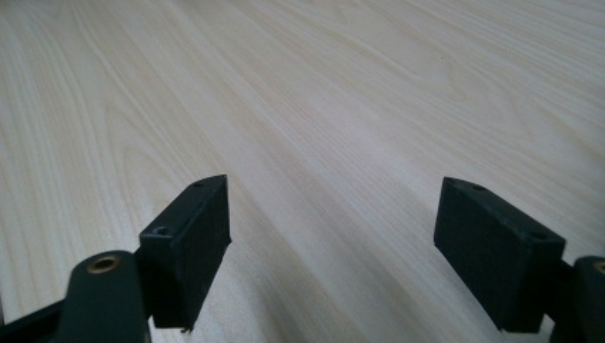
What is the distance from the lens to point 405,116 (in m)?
0.168

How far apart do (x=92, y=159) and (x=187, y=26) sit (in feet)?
0.419

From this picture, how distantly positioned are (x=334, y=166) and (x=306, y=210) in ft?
0.091

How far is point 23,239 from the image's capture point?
0.140m

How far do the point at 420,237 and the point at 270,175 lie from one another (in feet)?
0.240

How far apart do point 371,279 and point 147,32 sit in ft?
0.769

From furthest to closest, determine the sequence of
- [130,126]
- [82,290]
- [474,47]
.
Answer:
[474,47]
[130,126]
[82,290]

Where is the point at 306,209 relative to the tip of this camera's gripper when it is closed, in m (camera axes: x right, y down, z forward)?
(-0.007, 0.011, 0.028)

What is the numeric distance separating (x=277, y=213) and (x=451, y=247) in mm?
74

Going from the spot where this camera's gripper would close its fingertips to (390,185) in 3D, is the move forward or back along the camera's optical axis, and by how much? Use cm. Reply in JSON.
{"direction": "forward", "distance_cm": 3.2}

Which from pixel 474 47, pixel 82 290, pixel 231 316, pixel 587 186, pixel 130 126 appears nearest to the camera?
pixel 82 290

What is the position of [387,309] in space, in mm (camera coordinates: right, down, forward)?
(31, 51, 114)

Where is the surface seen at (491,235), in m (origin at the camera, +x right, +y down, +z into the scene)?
(0.045, 0.015, 0.073)

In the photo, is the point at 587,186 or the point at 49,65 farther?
the point at 49,65

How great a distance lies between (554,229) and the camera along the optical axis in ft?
0.416

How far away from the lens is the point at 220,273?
0.411 ft

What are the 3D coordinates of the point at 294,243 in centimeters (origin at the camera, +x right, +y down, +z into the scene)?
(-0.3, 3.0, 13.1)

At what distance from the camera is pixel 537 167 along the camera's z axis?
14.4 centimetres

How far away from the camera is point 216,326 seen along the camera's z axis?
114mm

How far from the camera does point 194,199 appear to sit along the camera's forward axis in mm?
80

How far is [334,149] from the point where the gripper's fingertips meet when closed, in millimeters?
50

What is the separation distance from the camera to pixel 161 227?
0.066 meters

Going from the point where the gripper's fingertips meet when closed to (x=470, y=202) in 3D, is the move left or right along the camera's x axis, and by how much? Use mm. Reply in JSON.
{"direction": "right", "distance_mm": 35}

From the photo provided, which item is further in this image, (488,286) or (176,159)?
(176,159)

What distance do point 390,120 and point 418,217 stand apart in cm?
5.8

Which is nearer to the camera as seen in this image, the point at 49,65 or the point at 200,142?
the point at 200,142

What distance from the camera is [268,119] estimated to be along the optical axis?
0.173 meters
